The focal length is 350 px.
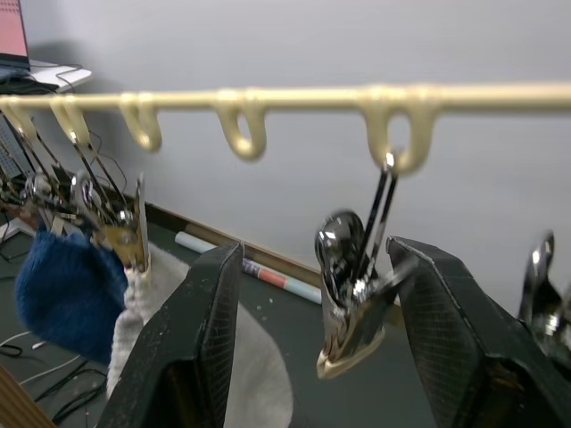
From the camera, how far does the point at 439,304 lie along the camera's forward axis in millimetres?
72

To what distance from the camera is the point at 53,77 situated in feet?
3.04

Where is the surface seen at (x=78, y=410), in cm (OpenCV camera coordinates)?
(-51.8, 49.5, 85.1)

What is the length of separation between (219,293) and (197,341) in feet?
0.04

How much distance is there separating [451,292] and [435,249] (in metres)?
0.02

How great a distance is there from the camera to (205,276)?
78mm

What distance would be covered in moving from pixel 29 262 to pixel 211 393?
0.509 ft

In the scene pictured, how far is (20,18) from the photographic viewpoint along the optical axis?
3.003 ft

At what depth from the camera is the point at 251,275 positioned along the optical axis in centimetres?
112.4

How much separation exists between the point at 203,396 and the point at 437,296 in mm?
51

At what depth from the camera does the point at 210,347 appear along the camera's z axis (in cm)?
6.6

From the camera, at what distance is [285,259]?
1098 mm

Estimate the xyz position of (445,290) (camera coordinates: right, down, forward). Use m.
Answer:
(0.033, 0.016, 0.071)

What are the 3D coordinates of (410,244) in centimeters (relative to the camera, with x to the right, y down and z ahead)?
(3.3, 0.9, 9.2)

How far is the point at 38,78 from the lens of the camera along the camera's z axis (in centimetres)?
91.4

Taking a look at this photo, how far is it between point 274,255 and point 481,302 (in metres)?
1.05

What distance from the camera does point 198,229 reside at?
3.974ft
